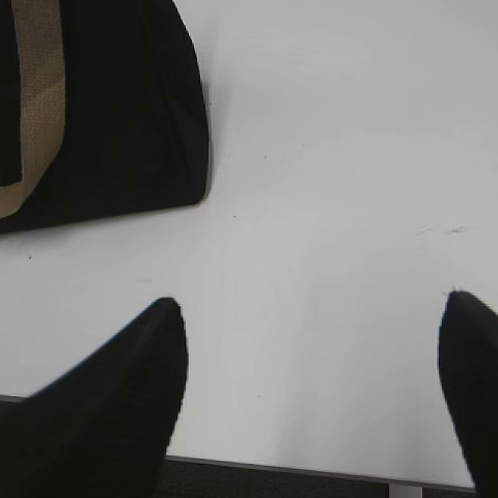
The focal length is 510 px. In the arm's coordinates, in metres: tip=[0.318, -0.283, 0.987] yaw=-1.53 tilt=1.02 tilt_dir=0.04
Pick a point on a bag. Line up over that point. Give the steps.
Bag: pixel (122, 115)
Going straight down, the gripper lands at: (313, 477)
Error right in the picture ~ -0.123 m
Error up in the picture ~ 0.207 m
Picture right, in the arm's axes = (cos(yaw), sin(yaw)) = (cos(-1.53), sin(-1.53)) = (0.041, -0.999)
Picture up, in the arm's axes = (-sin(yaw), cos(yaw)) = (0.999, 0.041)
Move = error right * picture right + error up * picture up = -0.123 * (0.041, -0.999) + 0.207 * (0.999, 0.041) = (0.202, 0.131) m
Goal = tip + move = (0.318, -0.283) + (0.202, 0.131) = (0.520, -0.152) m
Distance to move = sqrt(0.202**2 + 0.131**2) = 0.241 m
Lined up already (within 0.02 m)? 0.241 >= 0.02, so no
